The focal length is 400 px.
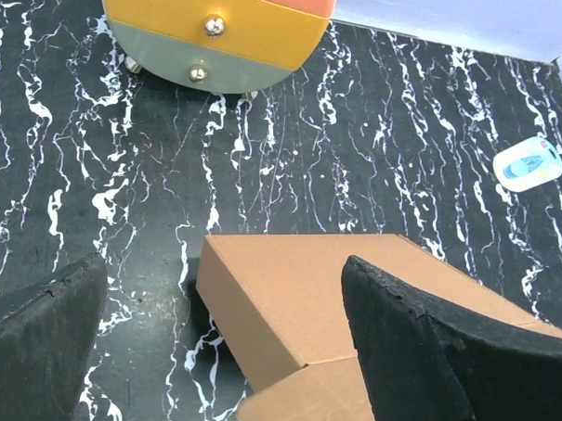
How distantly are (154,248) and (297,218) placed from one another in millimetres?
185

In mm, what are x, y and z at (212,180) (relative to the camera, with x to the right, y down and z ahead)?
(-86, -37, 493)

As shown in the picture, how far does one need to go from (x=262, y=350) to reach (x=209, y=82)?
334 millimetres

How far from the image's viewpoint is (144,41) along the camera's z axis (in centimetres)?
42.7

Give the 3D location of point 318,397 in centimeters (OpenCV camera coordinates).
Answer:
(2.1, 11.1, 24.2)

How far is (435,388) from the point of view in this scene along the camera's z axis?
0.09 m

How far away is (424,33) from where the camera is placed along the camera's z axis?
0.75m

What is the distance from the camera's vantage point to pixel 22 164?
409 mm

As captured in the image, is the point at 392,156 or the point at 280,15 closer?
the point at 280,15

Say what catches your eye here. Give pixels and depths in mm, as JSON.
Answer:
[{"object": "shallow closed box", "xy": [308, 300], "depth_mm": 333}]

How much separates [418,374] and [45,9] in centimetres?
59.4

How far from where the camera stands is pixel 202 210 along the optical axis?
0.47 m

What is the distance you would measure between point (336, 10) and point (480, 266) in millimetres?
460

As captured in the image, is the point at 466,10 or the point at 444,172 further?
the point at 466,10

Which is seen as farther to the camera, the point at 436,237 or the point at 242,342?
the point at 436,237

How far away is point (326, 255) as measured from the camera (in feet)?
1.36

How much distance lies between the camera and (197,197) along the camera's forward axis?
0.48 metres

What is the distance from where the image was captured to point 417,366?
0.308ft
